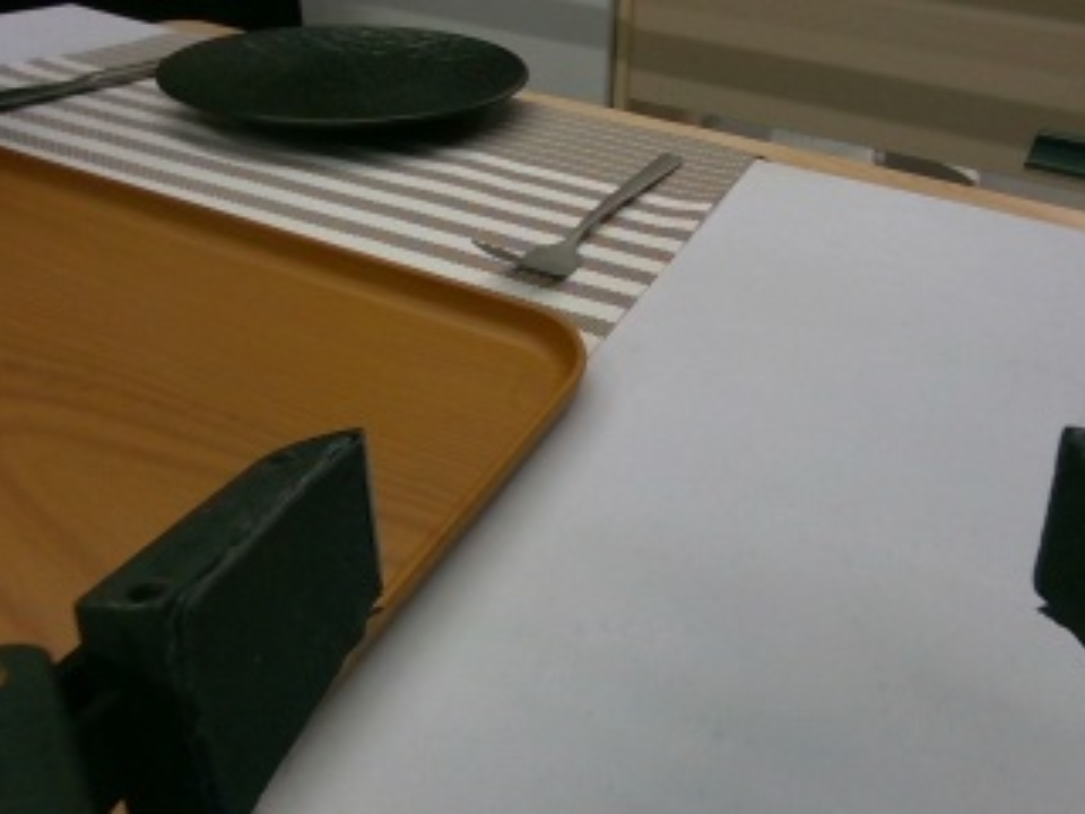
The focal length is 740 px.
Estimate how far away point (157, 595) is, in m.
0.060
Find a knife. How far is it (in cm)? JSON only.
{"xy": [1, 100], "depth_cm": 40.7}
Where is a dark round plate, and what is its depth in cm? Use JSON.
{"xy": [317, 76], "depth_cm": 46.2}
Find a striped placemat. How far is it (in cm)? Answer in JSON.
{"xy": [503, 181], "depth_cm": 37.7}
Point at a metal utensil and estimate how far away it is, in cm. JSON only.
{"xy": [550, 259], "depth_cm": 31.2}
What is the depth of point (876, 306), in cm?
31.0
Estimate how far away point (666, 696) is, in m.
0.163
